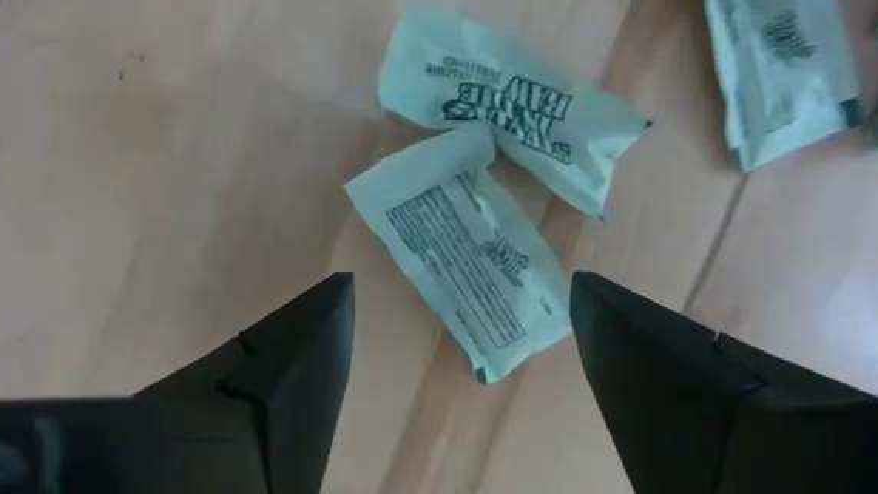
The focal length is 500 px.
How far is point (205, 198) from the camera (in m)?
0.114
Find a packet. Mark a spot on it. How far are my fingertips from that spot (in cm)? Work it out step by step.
Where the fingertips would meet: at (475, 298), depth: about 10.9 cm
Packet: at (452, 226), depth: about 11.4 cm
Forward = object depth - fingertip depth = 11.4 - 10.9 = 0.5 cm
Right of the fingertips: about -0.5 cm
Down from the fingertips: about -1.6 cm
Distance = sqrt(forward^2 + right^2 + down^2) = sqrt(0.5^2 + (-0.5)^2 + (-1.6)^2) = 1.7 cm
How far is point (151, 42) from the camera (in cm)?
11.0
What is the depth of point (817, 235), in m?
0.127
